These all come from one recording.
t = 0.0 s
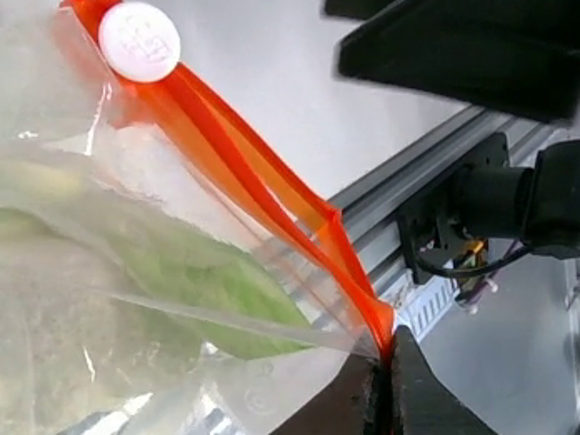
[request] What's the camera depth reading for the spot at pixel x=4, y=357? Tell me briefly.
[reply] It's roughly 0.277m from the lens.
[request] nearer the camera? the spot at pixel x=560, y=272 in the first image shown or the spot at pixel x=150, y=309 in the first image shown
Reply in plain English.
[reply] The spot at pixel x=150, y=309 in the first image shown, I think.
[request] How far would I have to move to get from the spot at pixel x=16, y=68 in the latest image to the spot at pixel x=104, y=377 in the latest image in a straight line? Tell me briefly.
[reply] Estimated: 0.133m.
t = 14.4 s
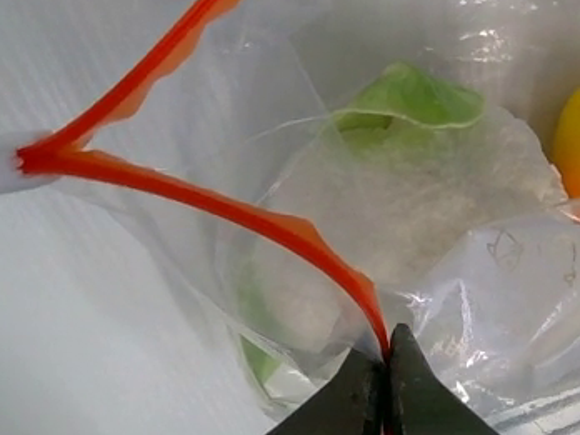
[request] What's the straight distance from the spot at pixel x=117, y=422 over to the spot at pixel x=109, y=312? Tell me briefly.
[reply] About 0.064m, straight-line.
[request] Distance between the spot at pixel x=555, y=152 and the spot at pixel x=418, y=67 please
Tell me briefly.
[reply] That's roughly 0.067m.
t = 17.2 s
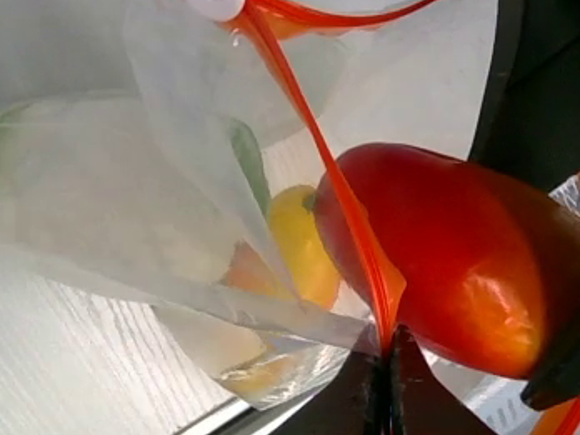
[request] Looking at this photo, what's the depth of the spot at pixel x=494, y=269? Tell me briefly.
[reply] Depth: 0.157m.
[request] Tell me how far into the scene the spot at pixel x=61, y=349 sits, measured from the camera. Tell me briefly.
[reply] 0.358m or so.
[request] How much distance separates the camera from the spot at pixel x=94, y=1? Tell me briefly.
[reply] Close to 0.346m.
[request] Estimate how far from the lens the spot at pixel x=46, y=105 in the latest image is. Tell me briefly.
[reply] The depth is 0.343m.
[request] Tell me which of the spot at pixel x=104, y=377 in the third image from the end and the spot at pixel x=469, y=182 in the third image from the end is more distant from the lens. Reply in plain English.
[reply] Farther: the spot at pixel x=469, y=182 in the third image from the end
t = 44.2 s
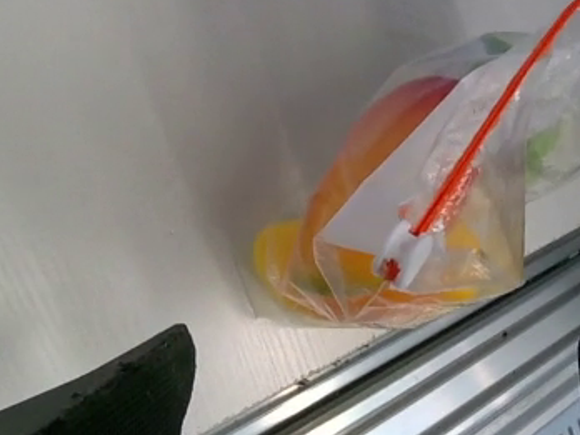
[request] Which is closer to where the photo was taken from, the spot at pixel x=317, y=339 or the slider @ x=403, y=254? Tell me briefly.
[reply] Closer: the slider @ x=403, y=254
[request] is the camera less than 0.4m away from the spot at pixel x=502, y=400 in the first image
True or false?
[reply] false
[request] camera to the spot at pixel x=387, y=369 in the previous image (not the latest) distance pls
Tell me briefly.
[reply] Approximately 0.117m.
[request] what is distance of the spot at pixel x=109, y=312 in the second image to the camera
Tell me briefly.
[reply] Estimated at 0.268m.
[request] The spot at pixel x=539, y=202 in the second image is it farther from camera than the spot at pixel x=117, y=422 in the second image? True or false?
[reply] false
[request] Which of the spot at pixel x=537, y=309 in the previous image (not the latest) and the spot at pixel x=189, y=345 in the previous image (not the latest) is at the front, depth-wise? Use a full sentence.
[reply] The spot at pixel x=537, y=309 in the previous image (not the latest) is nearer.
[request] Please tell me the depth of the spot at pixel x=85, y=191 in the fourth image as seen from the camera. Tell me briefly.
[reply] Maybe 0.332m.
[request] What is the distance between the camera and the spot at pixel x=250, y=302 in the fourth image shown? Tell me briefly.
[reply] Depth: 0.361m.
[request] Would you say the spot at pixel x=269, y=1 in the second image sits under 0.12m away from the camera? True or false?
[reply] false
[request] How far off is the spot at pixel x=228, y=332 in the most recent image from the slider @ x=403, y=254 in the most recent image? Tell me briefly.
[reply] Roughly 0.157m in a straight line.
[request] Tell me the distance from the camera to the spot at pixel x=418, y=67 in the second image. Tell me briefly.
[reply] Looks like 0.235m.
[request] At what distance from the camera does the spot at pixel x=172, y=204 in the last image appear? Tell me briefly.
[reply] It's 0.349m away.
